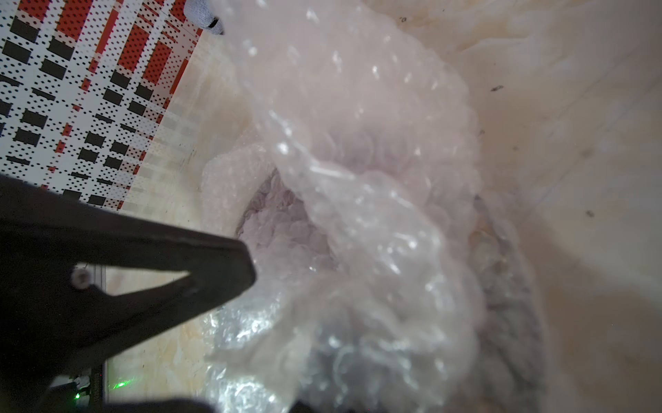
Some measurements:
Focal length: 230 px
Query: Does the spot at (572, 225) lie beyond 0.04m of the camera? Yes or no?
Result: yes
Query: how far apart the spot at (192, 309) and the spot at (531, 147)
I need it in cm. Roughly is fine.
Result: 14cm
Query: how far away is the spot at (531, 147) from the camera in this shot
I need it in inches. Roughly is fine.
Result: 4in
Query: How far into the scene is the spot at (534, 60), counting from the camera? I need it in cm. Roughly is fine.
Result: 10cm
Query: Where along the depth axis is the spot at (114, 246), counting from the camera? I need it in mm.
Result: 62mm
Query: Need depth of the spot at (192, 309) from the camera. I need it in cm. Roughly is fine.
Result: 8cm
